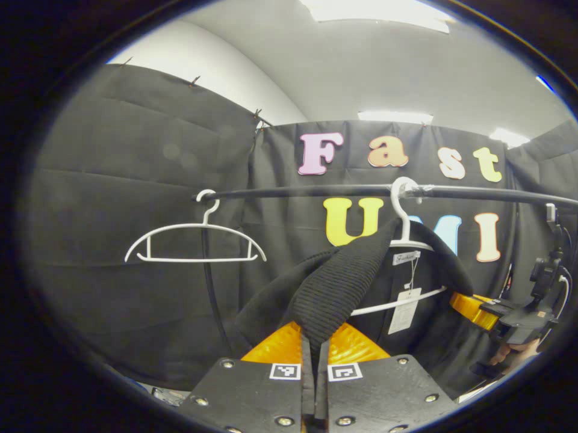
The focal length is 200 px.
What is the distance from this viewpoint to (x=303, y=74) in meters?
1.63

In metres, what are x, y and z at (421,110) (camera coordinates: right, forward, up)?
(1.731, 1.753, 1.667)

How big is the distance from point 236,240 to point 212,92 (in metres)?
1.09

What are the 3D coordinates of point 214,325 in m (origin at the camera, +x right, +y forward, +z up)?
(-0.459, 0.897, -0.710)

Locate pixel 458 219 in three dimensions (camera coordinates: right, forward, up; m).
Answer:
(0.871, 0.708, -0.015)

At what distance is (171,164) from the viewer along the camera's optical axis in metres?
0.78

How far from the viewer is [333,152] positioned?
103.4 cm

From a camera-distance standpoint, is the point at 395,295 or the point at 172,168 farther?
the point at 172,168

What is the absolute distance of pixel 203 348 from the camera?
787 mm

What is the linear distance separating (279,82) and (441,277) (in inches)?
99.29

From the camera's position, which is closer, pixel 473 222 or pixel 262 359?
pixel 262 359

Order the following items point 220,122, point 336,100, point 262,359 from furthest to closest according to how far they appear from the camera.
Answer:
point 336,100 → point 220,122 → point 262,359

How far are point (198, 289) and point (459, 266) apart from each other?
106.5 cm

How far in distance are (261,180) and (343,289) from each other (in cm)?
111.6

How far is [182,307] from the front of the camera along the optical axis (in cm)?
77.8

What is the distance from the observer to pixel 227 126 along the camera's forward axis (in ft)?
3.46

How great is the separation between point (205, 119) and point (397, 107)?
2.42 meters

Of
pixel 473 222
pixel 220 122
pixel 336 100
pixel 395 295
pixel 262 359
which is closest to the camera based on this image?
pixel 262 359

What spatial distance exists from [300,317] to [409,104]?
285.2 centimetres

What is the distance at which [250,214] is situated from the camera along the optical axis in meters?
1.15

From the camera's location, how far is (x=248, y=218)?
1149mm

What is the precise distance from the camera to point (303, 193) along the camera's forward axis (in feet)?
0.99

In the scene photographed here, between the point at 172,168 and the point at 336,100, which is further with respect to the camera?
the point at 336,100
